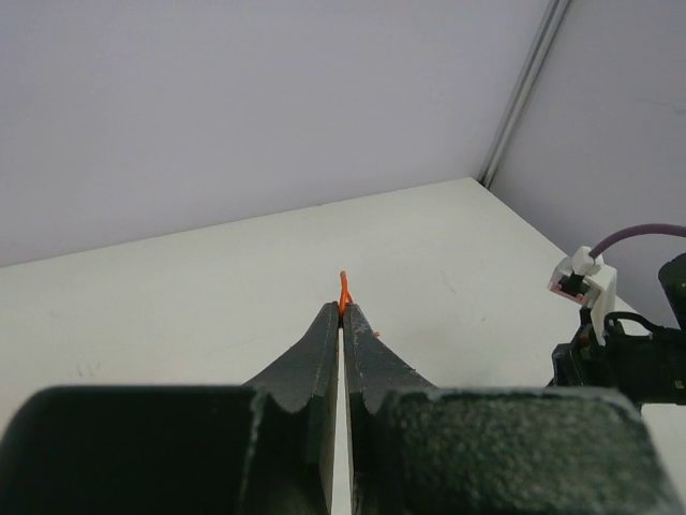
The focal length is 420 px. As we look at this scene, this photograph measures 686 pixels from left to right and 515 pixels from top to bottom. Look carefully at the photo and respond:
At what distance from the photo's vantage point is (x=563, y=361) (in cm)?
36.0

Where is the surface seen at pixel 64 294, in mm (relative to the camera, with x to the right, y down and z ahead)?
(-391, 42, 579)

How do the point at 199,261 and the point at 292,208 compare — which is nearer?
the point at 199,261

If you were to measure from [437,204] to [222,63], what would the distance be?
0.506 m

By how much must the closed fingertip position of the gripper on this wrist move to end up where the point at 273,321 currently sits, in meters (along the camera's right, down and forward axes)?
(-0.101, 0.064, 0.450)

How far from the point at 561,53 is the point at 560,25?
0.161 feet

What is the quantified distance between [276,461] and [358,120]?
2.461 ft

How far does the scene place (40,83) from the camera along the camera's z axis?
48.6 centimetres

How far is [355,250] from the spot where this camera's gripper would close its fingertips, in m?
0.594

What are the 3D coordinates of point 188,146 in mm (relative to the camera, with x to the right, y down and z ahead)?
(-234, -175, 621)

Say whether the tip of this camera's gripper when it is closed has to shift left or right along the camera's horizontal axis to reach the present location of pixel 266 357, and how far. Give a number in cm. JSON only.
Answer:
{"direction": "left", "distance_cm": 10.3}

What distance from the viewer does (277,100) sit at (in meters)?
0.641

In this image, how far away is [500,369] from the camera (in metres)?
0.595

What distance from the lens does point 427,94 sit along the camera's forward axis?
774 millimetres

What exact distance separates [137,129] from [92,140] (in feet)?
0.190

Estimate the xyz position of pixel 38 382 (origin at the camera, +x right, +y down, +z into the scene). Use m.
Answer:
(-0.358, 0.137, 0.483)

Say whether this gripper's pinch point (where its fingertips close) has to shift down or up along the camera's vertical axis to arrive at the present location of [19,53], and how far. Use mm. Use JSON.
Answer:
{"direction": "up", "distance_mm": 250}

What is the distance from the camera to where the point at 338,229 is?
2.554 feet

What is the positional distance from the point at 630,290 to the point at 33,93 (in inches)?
38.67

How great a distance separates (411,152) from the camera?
85.3 cm

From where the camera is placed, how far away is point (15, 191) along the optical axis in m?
0.549

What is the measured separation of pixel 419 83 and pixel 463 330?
0.441m

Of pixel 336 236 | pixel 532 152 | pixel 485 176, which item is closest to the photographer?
pixel 336 236

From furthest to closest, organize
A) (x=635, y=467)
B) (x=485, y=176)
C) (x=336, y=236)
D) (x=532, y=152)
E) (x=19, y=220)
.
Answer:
(x=485, y=176) → (x=532, y=152) → (x=336, y=236) → (x=19, y=220) → (x=635, y=467)

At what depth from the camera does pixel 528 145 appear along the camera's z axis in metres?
0.906

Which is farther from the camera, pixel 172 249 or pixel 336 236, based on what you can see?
pixel 336 236
